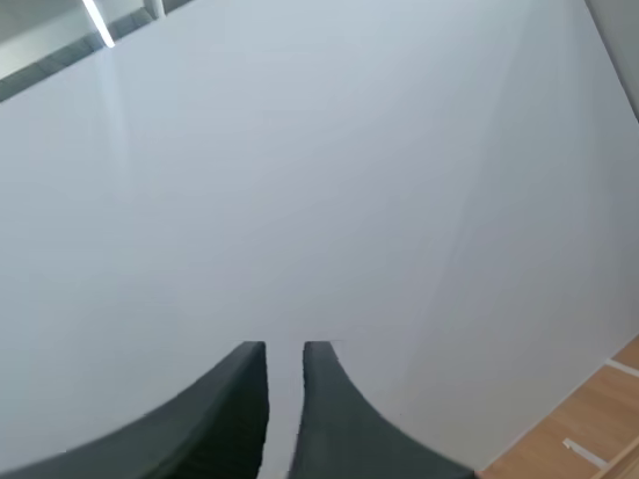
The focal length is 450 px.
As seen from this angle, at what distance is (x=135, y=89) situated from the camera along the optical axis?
0.511m

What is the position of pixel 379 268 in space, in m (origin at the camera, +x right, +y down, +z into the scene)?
(0.082, 0.039, 0.610)

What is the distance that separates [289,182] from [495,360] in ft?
1.381

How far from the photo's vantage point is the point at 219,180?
54.7 centimetres

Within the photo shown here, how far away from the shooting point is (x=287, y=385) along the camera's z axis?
1.946 feet

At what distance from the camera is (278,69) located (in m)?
0.552

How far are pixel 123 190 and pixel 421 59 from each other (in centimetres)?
41.2

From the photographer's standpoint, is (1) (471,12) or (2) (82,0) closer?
(1) (471,12)

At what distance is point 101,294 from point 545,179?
62.9 centimetres

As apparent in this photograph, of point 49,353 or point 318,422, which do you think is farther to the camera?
point 49,353

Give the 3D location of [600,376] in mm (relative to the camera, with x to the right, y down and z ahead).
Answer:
(439, 214, 682)

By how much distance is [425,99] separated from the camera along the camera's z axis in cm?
60.5

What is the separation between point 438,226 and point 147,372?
421mm

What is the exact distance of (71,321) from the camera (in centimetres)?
51.4

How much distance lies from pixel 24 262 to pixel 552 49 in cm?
74.3

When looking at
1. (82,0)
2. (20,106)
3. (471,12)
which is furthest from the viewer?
(82,0)

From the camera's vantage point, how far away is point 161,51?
515mm

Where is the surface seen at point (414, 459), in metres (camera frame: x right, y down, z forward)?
(0.013, 0.030, 0.060)

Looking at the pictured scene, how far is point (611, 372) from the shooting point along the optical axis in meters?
0.673

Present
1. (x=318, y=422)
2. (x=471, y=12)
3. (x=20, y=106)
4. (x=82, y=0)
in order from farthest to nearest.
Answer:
(x=82, y=0) → (x=471, y=12) → (x=20, y=106) → (x=318, y=422)

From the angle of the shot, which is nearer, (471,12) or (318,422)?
(318,422)

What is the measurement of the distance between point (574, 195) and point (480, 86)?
23.5 centimetres

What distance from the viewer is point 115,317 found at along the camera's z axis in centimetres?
52.6
